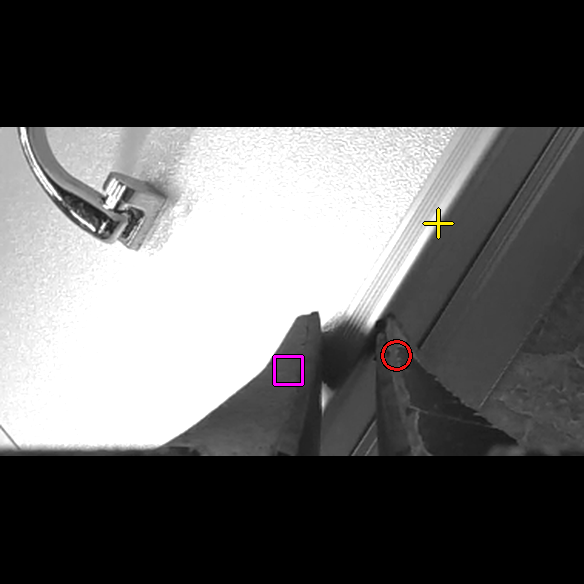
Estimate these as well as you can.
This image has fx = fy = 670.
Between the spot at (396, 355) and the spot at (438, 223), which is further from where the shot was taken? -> The spot at (438, 223) is the more distant one.
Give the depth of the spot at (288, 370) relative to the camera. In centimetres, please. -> Depth: 11.0 centimetres.
